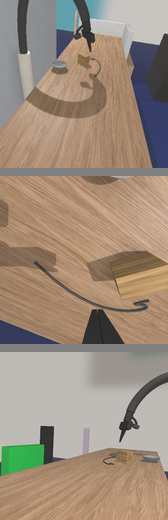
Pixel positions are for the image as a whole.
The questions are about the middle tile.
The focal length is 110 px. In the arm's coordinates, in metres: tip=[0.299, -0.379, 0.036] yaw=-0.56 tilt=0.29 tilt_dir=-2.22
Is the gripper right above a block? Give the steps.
Block: at (140, 275)
Going straight down, the gripper lands at: (94, 269)
Offset right in the picture ≈ 0.067 m
Offset up in the picture ≈ 0.022 m (as if seen from straight overhead; perspective puts the point's pixel below the landing spot)
Picture right, in the arm's axes = (cos(yaw), sin(yaw)) = (cos(-0.56), sin(-0.56)) = (0.847, -0.531)
Picture up, in the arm's axes = (-sin(yaw), cos(yaw)) = (0.531, 0.847)
Move = offset right × picture right + offset up × picture up = 0.067 × (0.847, -0.531) + 0.022 × (0.531, 0.847) = (0.068, -0.017) m
Goal = tip + move = (0.299, -0.379) + (0.068, -0.017) = (0.367, -0.396) m
Length of the move = √(0.068² + (-0.017)²) = 0.070 m
Lined up (within 0.02 m)? 0.070 ≥ 0.02, so no
